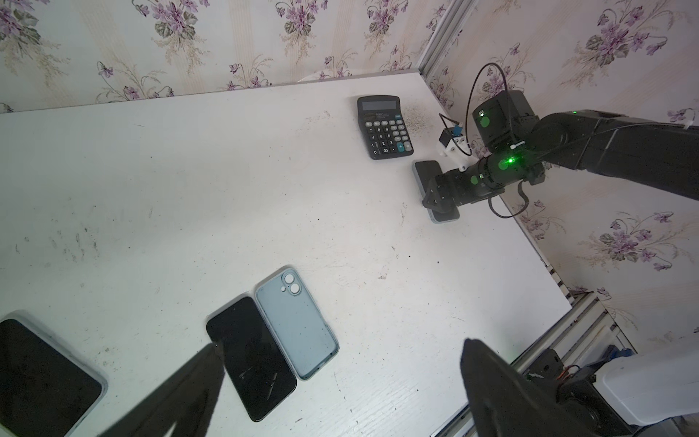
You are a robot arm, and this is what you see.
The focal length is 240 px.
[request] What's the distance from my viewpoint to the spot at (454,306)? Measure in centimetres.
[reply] Maybe 48.1 cm.
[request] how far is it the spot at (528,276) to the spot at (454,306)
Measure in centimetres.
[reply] approx 22.1 cm
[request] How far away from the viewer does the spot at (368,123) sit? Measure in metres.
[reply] I'd say 0.577 m.
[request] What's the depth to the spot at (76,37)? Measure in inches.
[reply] I'd say 15.4 in.
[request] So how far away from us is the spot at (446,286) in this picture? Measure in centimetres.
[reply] I'd say 49.3 cm.
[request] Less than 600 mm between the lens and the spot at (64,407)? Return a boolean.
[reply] True
